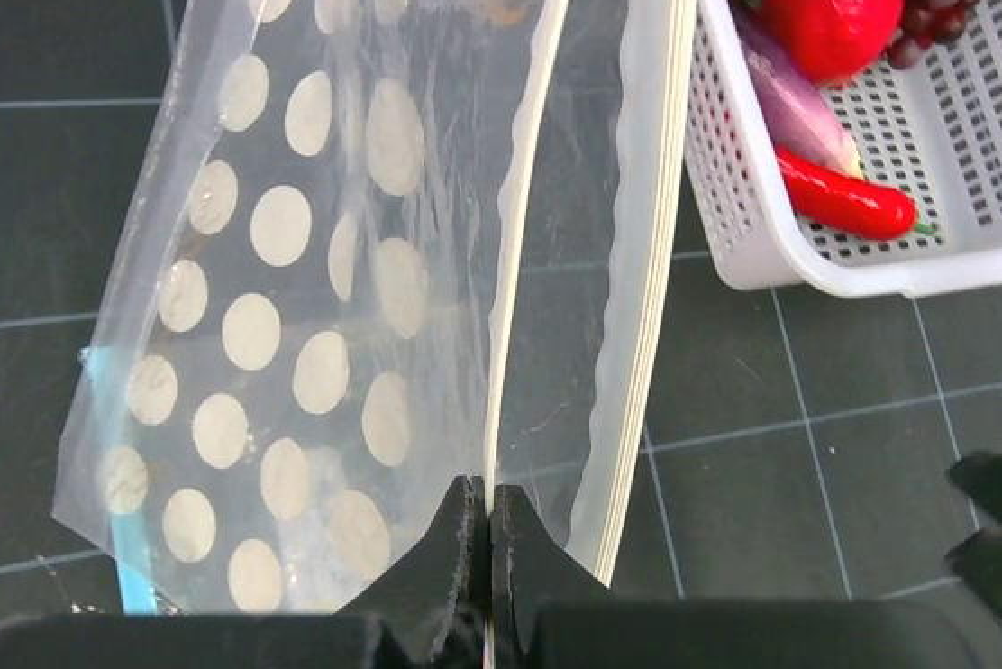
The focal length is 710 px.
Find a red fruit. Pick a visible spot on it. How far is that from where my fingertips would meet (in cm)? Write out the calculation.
Where the fingertips would meet: pixel (488, 502), depth ≈ 14.9 cm
Red fruit: pixel (833, 24), depth ≈ 39.0 cm
Ahead = object depth - fingertip depth = 39.0 - 14.9 = 24.1 cm
Right of the fingertips ≈ 18.7 cm
Down from the fingertips ≈ -23.6 cm
Straight-line distance = √(ahead² + right² + down²) = √(24.1² + 18.7² + (-23.6)²) = 38.6 cm
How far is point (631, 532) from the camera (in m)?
0.371
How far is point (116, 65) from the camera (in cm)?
34.8
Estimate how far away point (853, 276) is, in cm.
30.8
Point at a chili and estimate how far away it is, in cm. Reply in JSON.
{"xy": [853, 204], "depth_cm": 41.1}
